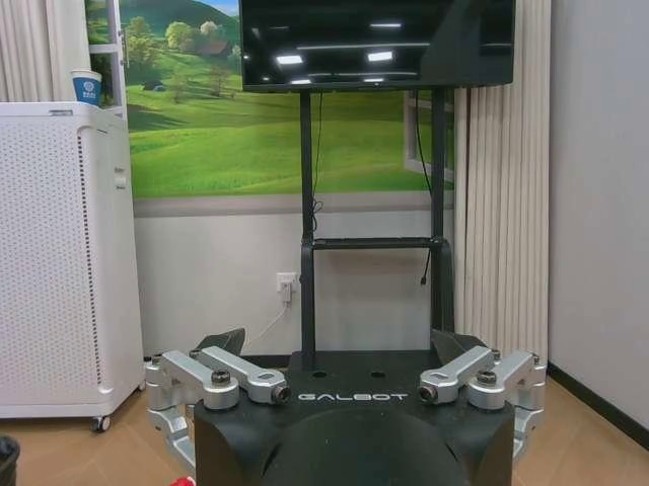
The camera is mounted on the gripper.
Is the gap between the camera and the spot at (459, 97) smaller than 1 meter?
no
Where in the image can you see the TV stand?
(370, 243)
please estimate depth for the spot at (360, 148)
approximately 1.68 meters
